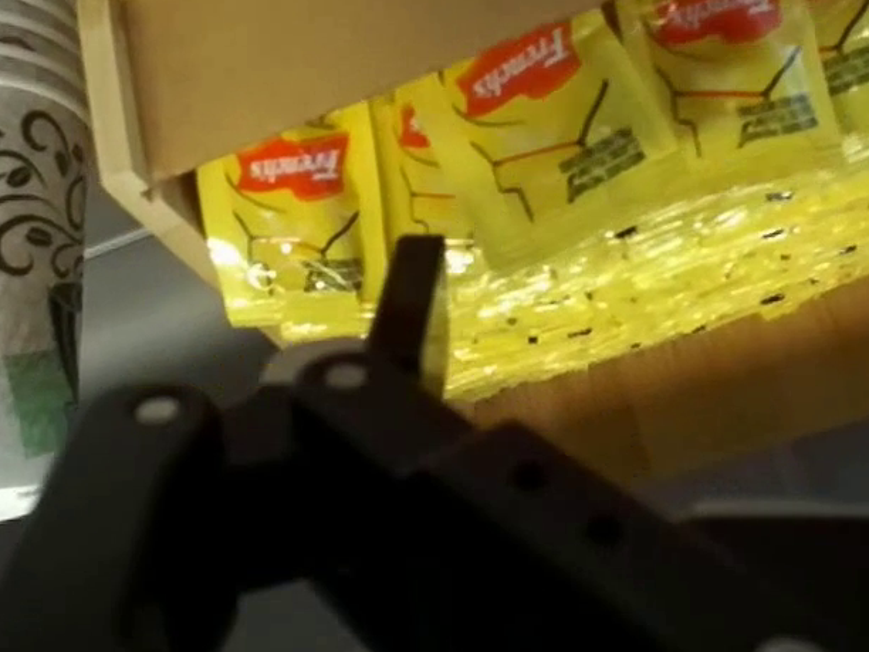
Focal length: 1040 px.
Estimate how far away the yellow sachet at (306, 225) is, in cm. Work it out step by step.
Actual size ≈ 3.9 cm
Edge pixels: (207, 239), (383, 216)
Size in pixels = √((383 - 207)² + (239 - 216)²) = 177 px
Distance from the camera = focal length · actual size / size in pixels = 1040 · 3.9 / 177 = 22.9 cm
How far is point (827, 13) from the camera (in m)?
0.200
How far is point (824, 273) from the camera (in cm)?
28.6
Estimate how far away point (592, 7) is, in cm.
19.4
